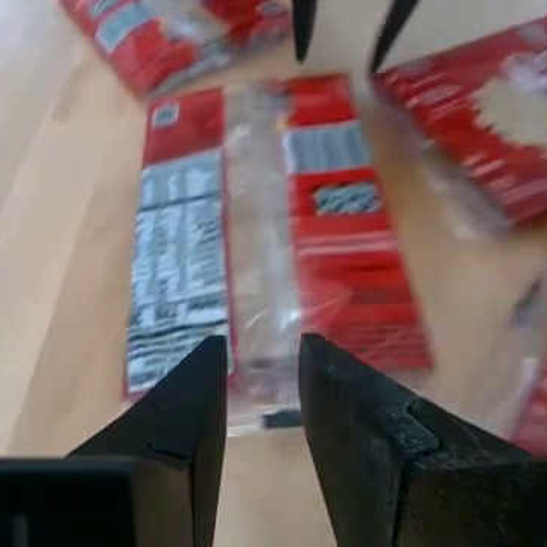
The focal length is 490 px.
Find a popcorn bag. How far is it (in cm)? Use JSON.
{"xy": [268, 259], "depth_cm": 17.1}
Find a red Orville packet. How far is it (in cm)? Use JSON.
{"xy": [166, 40], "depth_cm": 27.5}
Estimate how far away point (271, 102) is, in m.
0.226
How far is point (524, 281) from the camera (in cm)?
17.2
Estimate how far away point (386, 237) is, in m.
0.170
